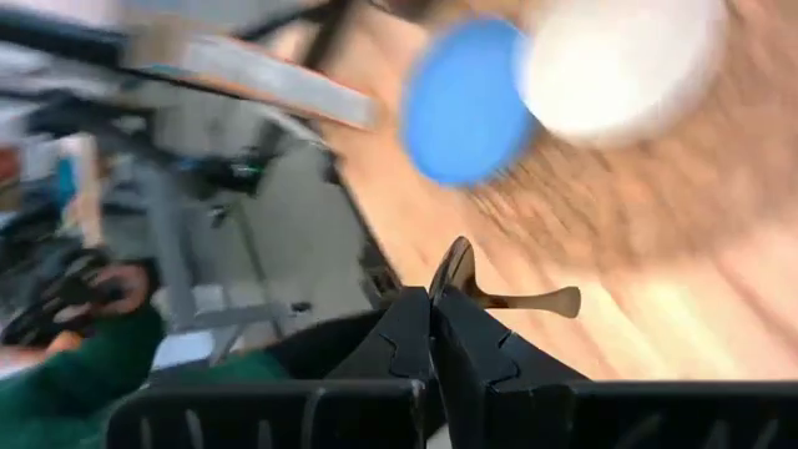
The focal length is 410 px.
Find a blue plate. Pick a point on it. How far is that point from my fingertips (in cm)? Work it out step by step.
Where the fingertips would meet: at (434, 296), depth ≈ 10.9 cm
Blue plate: at (469, 125), depth ≈ 49.5 cm
Ahead = object depth - fingertip depth = 49.5 - 10.9 = 38.6 cm
Right of the fingertips ≈ 8.0 cm
Down from the fingertips ≈ -14.3 cm
Distance = sqrt(ahead^2 + right^2 + down^2) = sqrt(38.6^2 + 8.0^2 + (-14.3)^2) = 41.9 cm
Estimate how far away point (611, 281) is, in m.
0.398
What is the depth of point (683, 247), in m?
0.352
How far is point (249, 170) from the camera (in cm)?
90.2
